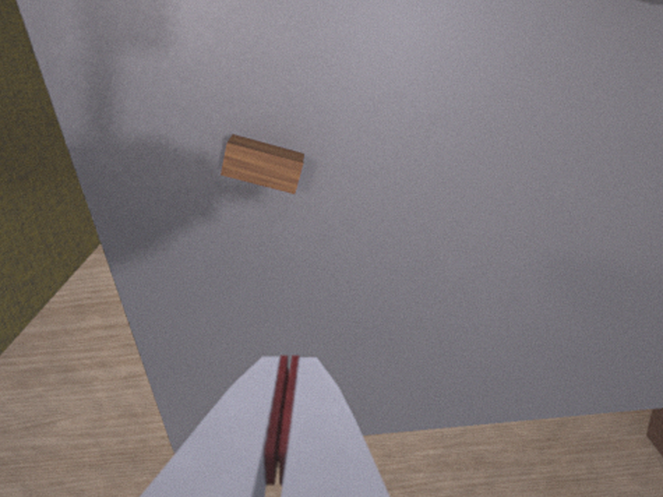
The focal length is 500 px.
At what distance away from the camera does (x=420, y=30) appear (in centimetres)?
37.2

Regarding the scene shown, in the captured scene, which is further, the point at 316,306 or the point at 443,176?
the point at 316,306

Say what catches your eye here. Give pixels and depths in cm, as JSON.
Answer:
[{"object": "block", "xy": [263, 164], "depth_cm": 38.5}]

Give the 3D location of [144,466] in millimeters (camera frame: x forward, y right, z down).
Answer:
(1596, -604, 704)

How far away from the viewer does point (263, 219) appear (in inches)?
17.19

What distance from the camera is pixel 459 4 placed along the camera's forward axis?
0.365 meters

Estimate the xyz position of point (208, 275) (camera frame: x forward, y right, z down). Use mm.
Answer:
(460, -114, 25)

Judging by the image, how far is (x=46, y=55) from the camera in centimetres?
37.2

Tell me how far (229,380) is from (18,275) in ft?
1.845

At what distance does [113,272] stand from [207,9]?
0.245 meters

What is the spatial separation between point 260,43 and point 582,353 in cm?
42.8

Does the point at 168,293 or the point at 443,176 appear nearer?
the point at 443,176

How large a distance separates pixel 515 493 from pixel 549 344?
145.1cm

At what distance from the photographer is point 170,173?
1.364ft

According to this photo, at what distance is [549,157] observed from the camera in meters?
0.418

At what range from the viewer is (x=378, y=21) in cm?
36.9

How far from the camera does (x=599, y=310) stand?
48.8cm
